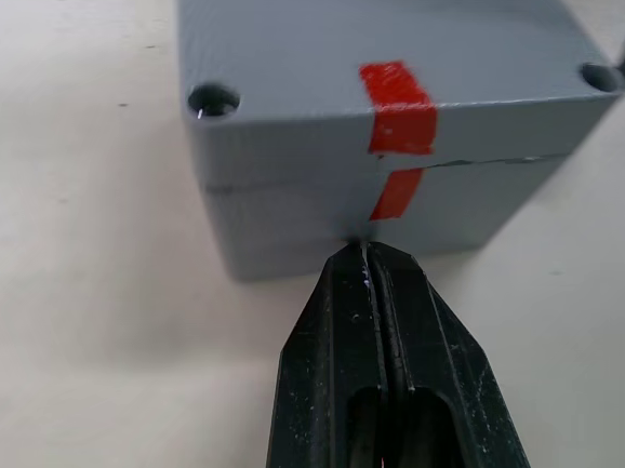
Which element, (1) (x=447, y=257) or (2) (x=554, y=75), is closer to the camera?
(2) (x=554, y=75)

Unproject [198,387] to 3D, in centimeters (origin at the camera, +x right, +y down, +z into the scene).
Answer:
(-2.4, 3.3, 9.2)

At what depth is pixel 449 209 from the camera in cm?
9.2

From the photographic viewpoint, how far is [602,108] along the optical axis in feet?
0.228

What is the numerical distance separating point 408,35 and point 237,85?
0.032 m

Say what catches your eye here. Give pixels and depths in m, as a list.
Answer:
- lid (303,29): 0.073 m

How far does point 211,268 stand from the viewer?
0.105 metres

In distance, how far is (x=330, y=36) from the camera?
0.239 ft

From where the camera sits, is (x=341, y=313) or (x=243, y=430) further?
(x=243, y=430)

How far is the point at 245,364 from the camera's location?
0.095 metres

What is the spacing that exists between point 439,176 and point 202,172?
4.3cm

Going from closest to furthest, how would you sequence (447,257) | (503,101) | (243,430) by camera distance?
(503,101) → (243,430) → (447,257)

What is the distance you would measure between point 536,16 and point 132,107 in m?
0.110

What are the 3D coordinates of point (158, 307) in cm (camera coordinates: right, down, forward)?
(-3.6, 1.7, 10.0)

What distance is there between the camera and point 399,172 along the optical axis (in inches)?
3.02

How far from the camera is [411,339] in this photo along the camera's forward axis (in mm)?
63

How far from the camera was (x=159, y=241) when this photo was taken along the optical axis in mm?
108

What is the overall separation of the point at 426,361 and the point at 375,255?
0.100 feet
